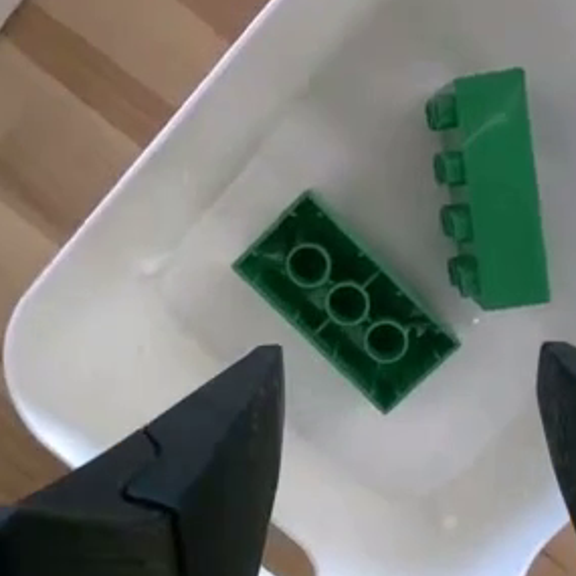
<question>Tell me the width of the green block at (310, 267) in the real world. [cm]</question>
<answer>around 3.2cm</answer>
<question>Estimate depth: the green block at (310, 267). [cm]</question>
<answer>around 20.0cm</answer>
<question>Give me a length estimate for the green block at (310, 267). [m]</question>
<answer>around 0.067m</answer>
